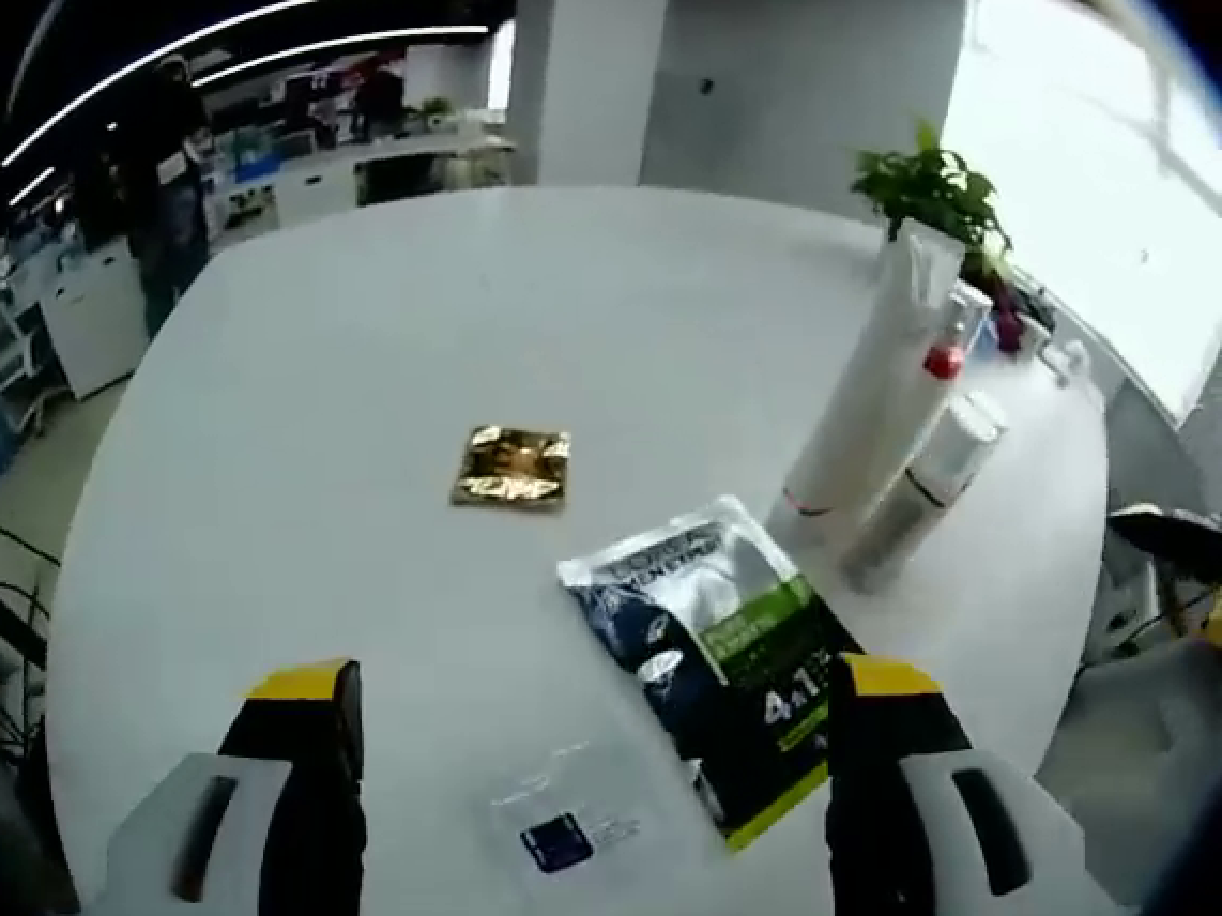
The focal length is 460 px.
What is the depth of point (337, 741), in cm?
6.7
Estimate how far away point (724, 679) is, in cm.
18.2
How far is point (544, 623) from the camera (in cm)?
20.1
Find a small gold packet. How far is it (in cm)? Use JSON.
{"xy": [510, 467], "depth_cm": 26.6}
